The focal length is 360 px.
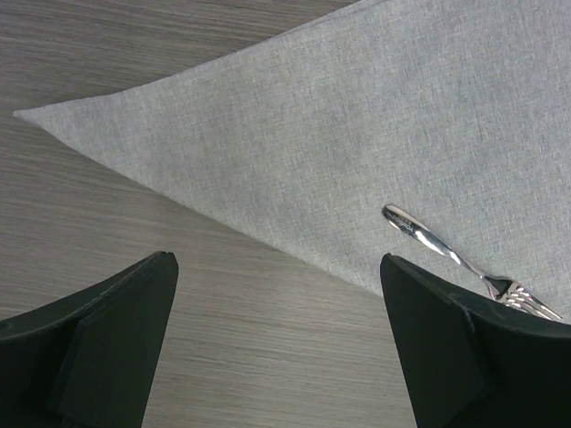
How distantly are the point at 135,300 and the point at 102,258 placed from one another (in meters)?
0.223

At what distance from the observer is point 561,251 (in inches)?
11.17

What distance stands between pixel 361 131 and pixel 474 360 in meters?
0.224

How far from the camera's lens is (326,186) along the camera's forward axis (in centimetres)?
28.6

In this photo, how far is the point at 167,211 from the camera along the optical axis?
29.4 centimetres

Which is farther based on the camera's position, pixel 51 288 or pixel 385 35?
pixel 51 288

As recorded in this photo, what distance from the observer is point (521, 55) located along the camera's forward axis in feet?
0.878

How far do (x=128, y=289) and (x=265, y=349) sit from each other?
0.227m

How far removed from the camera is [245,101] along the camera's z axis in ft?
0.915

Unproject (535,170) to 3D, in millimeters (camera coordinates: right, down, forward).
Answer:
(197, -34, 278)

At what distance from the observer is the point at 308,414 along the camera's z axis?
1.028 feet

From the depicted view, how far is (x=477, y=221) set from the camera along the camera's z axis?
285 mm

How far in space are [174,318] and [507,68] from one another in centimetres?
33.5

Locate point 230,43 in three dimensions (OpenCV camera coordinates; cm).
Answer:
(-4.2, -13.2, 27.5)

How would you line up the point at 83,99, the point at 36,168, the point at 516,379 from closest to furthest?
1. the point at 516,379
2. the point at 83,99
3. the point at 36,168

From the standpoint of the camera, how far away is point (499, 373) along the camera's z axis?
0.069 metres

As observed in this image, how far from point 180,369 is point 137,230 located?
0.128m

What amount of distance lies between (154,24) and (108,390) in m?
0.271

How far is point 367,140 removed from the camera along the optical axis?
279 millimetres

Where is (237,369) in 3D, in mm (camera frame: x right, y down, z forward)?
(-42, 136, 310)

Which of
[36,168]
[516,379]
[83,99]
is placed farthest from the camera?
[36,168]

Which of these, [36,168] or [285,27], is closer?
[285,27]

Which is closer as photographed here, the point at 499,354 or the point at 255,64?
the point at 499,354
